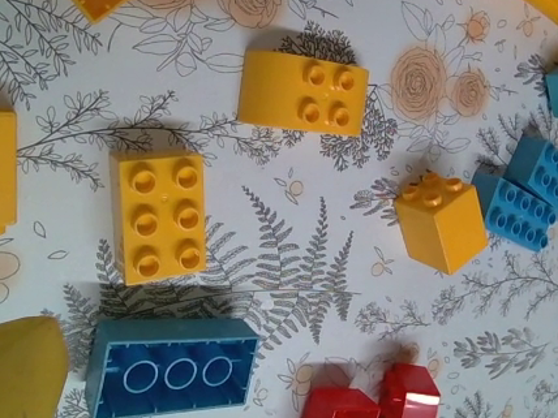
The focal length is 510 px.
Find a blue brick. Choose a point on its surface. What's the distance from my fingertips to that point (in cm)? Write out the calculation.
Where the fingertips would meet: pixel (316, 336), depth ~ 9.4 cm
Blue brick: pixel (172, 369), depth ~ 20.9 cm
Ahead = object depth - fingertip depth = 20.9 - 9.4 = 11.5 cm
Right of the fingertips ~ -5.7 cm
Down from the fingertips ~ 5.6 cm
Total distance = sqrt(ahead**2 + right**2 + down**2) = sqrt(11.5**2 + (-5.7)**2 + 5.6**2) = 14.0 cm
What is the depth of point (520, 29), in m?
0.316
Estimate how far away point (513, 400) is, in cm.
36.8
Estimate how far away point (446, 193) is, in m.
0.266
